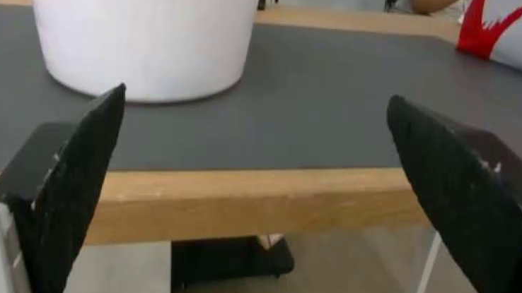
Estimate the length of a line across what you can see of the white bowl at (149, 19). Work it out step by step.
Physical size ≈ 18.5 cm
Edge pixels: (34, 10), (251, 28)
Size in pixels = √((251 - 34)² + (28 - 10)²) = 218 px
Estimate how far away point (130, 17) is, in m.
0.253
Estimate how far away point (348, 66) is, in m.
0.451
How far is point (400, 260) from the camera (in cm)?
140.6
